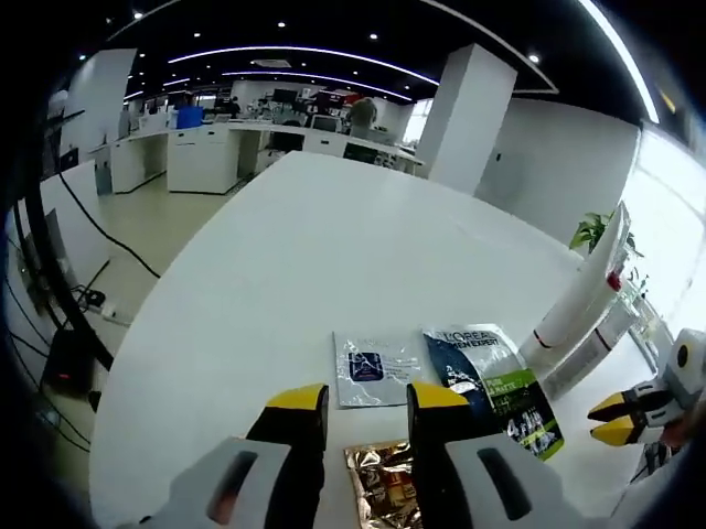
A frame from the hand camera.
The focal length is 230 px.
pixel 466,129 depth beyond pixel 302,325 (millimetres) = 1811
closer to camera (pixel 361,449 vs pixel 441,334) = pixel 361,449
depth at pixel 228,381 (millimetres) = 114
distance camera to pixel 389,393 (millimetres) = 139
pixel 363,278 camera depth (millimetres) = 232
